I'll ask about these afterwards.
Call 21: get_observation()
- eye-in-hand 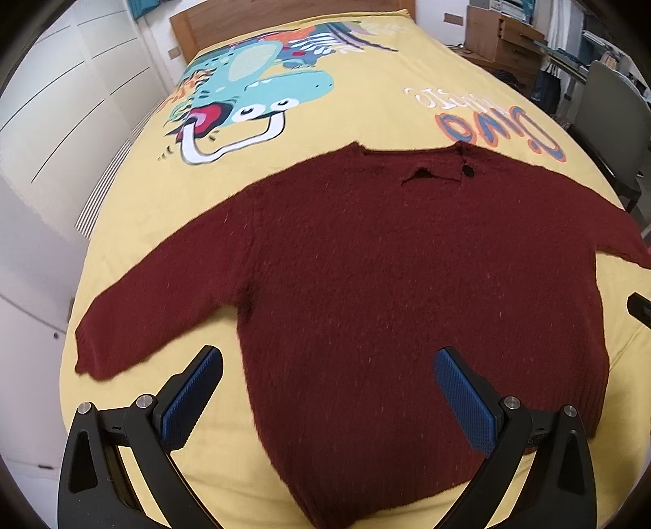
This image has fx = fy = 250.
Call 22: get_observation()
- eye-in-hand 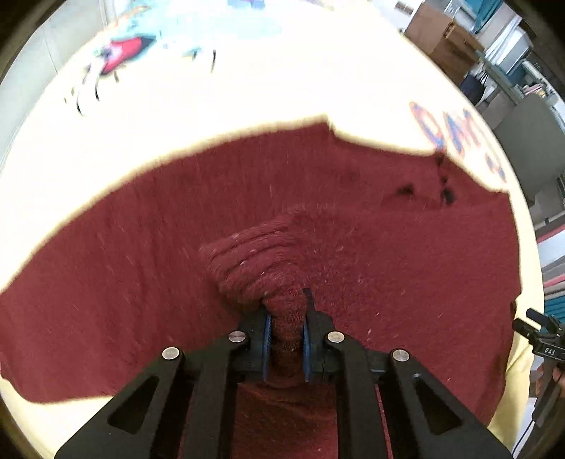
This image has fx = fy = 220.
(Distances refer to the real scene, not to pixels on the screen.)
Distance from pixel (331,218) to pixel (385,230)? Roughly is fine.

47 mm

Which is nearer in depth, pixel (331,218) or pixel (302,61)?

Pixel (331,218)

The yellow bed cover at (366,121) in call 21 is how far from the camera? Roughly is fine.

399 mm

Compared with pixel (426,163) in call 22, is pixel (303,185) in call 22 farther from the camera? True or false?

False

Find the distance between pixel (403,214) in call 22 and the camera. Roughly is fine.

168 mm

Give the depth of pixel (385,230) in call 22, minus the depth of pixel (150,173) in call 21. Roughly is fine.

-297 mm

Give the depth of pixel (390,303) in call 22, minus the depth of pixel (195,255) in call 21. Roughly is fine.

-158 mm

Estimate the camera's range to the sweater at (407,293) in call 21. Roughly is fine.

250 mm

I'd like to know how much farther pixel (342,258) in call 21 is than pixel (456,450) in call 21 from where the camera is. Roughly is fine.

101 mm

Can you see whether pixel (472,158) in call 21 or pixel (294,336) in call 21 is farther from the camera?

Pixel (472,158) in call 21

